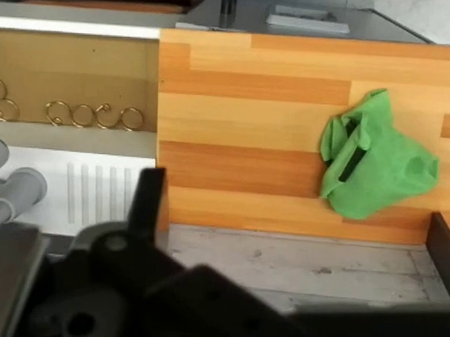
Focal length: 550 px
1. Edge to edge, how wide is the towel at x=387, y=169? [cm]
About 12.4 cm.
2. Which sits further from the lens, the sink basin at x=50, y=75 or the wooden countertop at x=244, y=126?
The sink basin.
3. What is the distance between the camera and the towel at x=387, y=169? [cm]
About 64.3 cm.
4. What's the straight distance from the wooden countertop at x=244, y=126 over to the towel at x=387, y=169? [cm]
About 17.5 cm.
